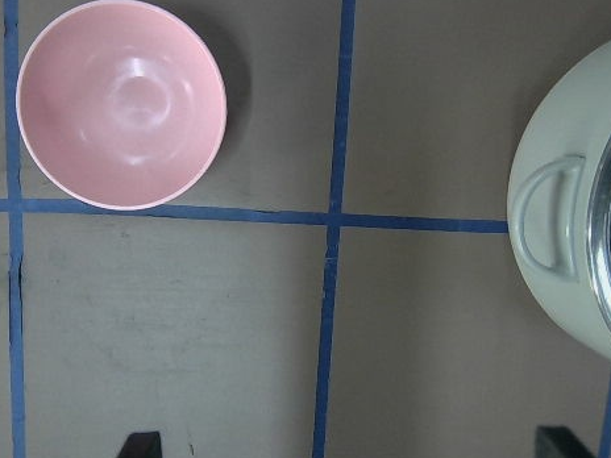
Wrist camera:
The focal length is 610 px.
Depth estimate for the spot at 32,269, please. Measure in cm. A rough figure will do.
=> 46
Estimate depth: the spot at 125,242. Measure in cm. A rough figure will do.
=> 46
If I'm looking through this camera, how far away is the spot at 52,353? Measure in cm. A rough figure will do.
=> 47
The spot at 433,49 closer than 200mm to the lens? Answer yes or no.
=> No
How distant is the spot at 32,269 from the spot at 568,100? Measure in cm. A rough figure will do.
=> 40
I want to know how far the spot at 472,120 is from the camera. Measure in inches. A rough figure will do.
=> 18
